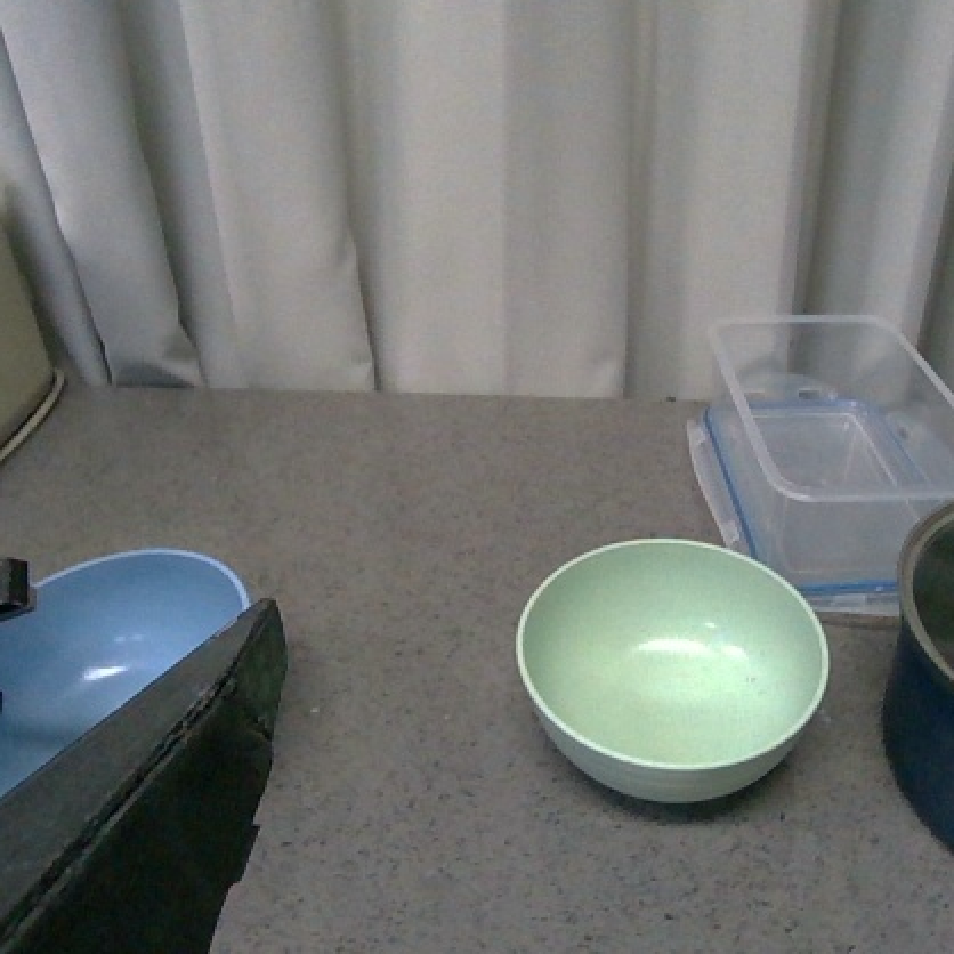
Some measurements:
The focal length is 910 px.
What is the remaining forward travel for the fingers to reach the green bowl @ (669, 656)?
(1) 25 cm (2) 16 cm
(1) 25 cm
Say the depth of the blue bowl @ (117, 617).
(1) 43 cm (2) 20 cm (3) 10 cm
(1) 43 cm
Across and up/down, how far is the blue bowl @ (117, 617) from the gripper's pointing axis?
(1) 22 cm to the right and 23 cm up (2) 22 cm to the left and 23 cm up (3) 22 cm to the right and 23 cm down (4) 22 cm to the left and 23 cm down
(4) 22 cm to the left and 23 cm down
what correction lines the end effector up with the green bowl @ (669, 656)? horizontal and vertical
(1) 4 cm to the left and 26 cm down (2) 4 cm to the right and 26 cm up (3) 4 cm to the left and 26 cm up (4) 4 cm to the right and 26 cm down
(4) 4 cm to the right and 26 cm down
